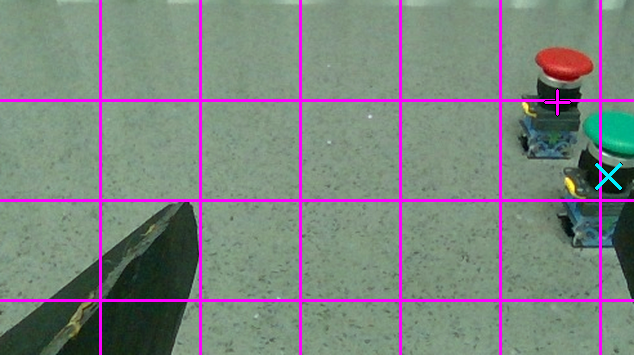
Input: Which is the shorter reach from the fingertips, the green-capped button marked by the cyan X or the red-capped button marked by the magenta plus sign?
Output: the green-capped button
